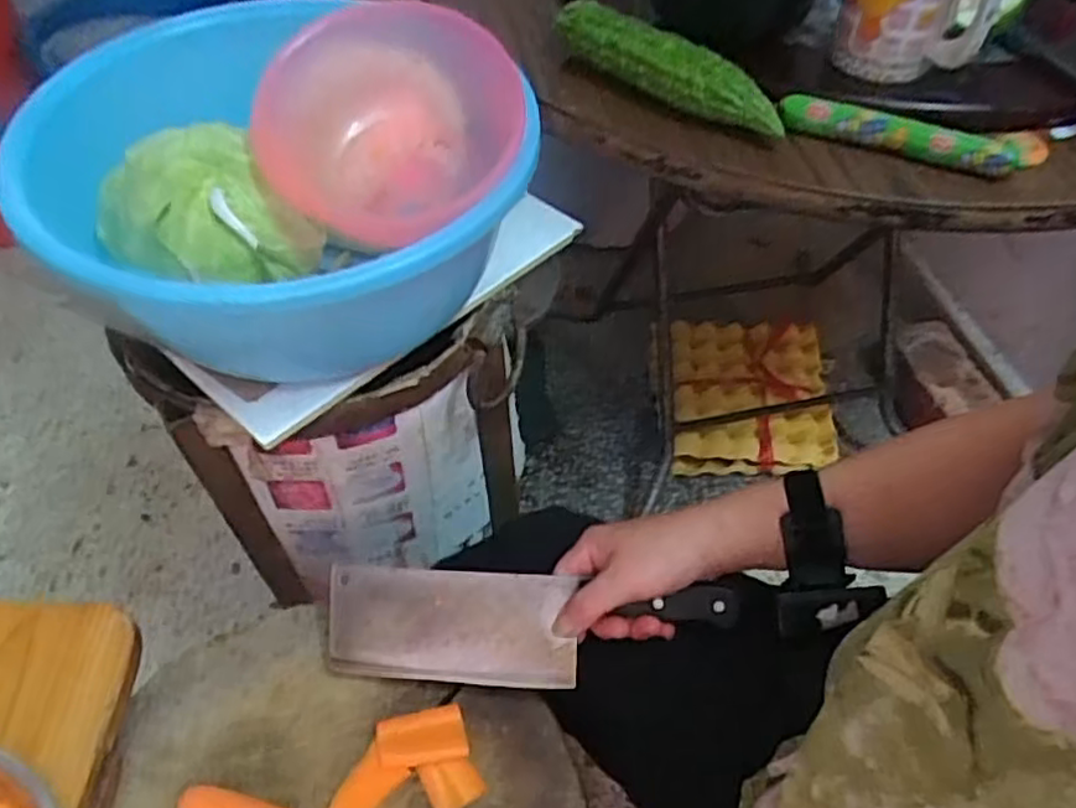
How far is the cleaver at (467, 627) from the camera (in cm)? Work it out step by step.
Opposite edges: (326, 629), (577, 643)
Actual size ≈ 18.0 cm
Apparent size = √((577 − 326)² + (643 − 629)²) = 251 px
Focal length ≈ 780 px
Distance from the camera = focal length × actual size / apparent size = 780 × 18.0 / 251 = 55.9 cm
